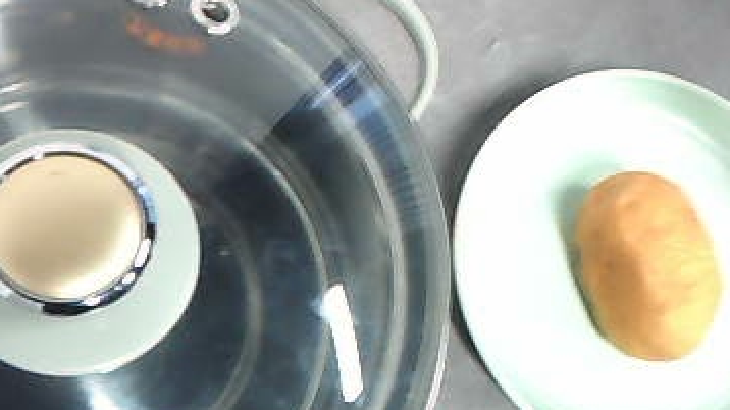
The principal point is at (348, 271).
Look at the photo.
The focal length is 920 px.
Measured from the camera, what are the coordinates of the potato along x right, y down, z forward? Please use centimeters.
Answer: (14.2, 0.1, 43.5)
